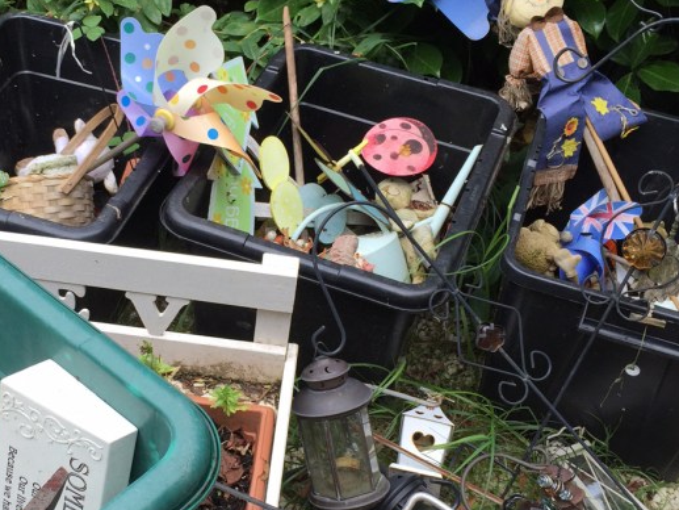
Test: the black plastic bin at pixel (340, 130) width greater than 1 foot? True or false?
true
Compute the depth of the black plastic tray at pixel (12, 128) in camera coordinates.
around 6.9 feet
